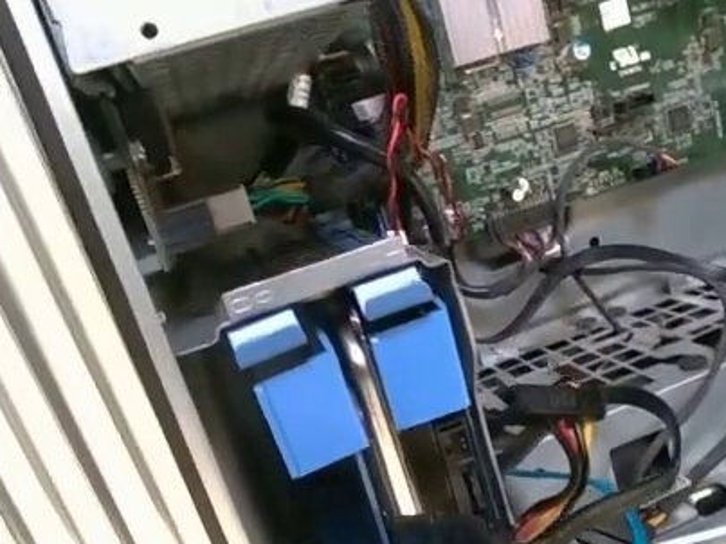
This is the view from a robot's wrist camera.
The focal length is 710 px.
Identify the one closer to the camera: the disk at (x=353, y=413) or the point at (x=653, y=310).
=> The disk at (x=353, y=413)
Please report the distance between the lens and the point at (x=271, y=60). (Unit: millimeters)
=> About 203 mm
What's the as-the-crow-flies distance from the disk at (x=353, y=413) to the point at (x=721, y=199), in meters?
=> About 0.273 m
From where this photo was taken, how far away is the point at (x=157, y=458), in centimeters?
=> About 33.3 cm
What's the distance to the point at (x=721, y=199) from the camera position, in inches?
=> About 14.2 in
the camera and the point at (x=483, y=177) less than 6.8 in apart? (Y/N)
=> N
